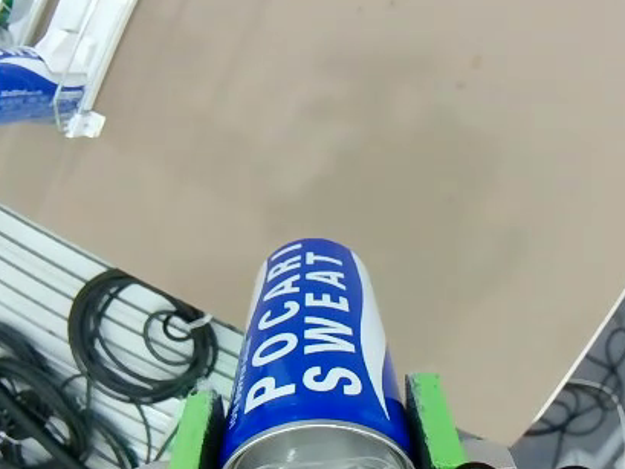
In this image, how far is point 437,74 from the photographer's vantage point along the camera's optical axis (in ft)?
1.339

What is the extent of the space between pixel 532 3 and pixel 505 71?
6.1 cm

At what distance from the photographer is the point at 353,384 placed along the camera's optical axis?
0.127 m

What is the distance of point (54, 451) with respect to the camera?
0.634 meters

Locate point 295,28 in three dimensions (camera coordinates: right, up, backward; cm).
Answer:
(-1.5, 15.7, -40.5)

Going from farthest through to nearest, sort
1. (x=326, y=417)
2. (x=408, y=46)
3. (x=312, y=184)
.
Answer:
1. (x=312, y=184)
2. (x=408, y=46)
3. (x=326, y=417)

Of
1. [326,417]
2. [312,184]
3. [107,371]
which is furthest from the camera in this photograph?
[107,371]

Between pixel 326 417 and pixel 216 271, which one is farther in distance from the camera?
pixel 216 271

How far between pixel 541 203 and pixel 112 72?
1.201ft

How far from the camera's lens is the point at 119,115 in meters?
0.428

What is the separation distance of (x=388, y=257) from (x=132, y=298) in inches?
12.86

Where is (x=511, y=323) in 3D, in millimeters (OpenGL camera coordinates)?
(172, -76, -457)

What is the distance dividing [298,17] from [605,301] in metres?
0.357

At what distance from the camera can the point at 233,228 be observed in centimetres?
44.8

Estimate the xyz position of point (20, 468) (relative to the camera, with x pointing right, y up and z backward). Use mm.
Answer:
(-425, -324, -670)

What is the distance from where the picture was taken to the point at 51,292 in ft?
2.083

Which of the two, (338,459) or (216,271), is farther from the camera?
(216,271)

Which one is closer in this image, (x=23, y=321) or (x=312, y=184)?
(x=312, y=184)

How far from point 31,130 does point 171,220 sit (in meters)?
0.152

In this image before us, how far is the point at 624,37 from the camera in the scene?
15.33 inches

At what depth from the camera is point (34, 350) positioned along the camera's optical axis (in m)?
0.651

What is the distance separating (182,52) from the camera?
0.413 meters

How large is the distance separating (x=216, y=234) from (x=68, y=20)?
0.717ft
